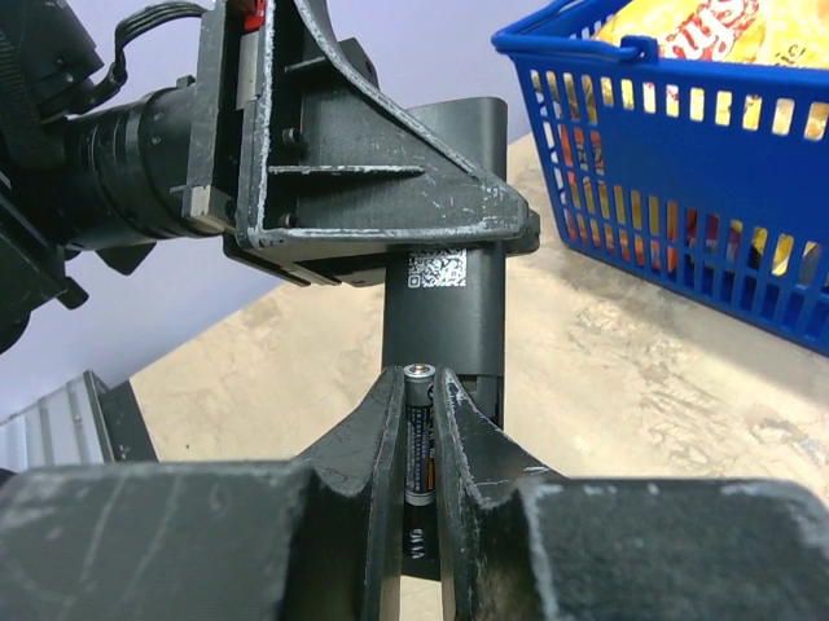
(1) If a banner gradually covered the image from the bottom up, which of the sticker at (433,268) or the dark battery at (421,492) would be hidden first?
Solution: the dark battery
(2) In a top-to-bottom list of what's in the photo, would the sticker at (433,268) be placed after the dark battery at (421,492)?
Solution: no
